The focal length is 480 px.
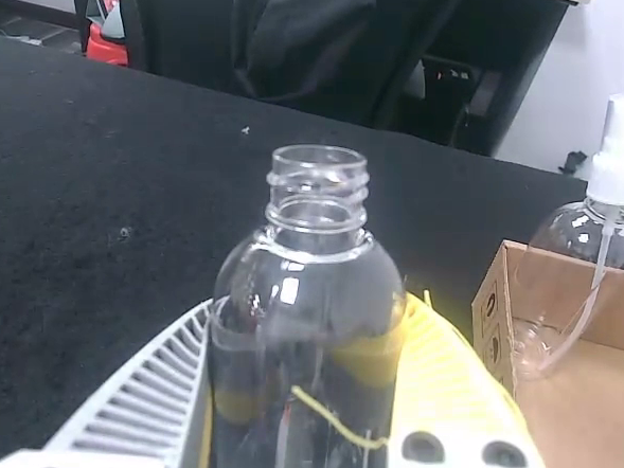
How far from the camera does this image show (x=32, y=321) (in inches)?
12.46

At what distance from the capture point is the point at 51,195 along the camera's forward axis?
0.44 meters

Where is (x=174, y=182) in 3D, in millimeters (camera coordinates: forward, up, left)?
(470, 50, 135)

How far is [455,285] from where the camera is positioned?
0.38 metres

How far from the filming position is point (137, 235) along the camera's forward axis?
15.49 inches

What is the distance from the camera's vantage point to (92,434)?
3.25 inches

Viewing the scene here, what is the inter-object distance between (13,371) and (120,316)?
0.07 metres

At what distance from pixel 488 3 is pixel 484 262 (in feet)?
3.05

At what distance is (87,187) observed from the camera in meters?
0.46

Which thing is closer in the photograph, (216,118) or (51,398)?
(51,398)

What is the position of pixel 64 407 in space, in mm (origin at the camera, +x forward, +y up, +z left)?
(268, -96, 138)

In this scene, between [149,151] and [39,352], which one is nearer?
[39,352]

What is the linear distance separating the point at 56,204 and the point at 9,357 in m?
0.17

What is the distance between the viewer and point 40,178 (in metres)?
0.47

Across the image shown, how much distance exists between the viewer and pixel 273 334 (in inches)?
3.86

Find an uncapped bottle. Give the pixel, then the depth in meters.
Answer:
(307,317), 0.097 meters

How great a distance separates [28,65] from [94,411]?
811mm

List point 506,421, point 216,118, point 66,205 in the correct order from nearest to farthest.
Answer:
point 506,421
point 66,205
point 216,118
